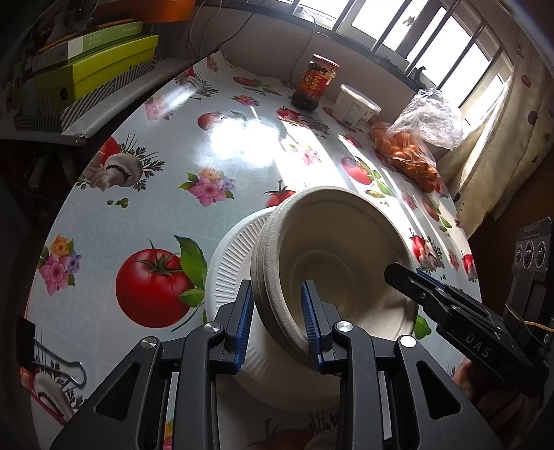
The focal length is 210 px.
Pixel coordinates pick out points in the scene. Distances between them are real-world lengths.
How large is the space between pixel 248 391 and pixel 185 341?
0.282ft

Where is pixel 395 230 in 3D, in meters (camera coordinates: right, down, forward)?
(0.103, -0.002, 0.162)

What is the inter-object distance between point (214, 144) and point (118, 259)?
0.19 meters

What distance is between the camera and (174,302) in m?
0.15

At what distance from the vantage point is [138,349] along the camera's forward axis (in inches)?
2.38

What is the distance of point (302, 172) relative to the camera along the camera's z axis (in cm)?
28.8

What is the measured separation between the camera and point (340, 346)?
0.07 metres

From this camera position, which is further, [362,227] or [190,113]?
[190,113]

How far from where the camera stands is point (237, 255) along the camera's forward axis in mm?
163

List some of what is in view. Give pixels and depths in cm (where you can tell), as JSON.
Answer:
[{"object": "red sauce jar", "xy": [315, 83], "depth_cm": 37.4}, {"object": "binder clip", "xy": [26, 345]}, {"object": "white tub", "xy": [357, 104], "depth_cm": 41.0}, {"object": "ribbed white plate", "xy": [227, 267], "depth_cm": 15.3}]

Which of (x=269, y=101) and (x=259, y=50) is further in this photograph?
(x=259, y=50)

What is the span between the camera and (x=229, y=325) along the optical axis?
3.21 inches

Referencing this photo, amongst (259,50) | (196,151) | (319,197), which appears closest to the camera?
(319,197)

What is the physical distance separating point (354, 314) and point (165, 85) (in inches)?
16.20

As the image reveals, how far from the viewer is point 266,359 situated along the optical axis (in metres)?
0.12

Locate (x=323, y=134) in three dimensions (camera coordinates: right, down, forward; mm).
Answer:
(97, -196, 386)

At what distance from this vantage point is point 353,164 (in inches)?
14.13

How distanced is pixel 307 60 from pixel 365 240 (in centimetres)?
60.6
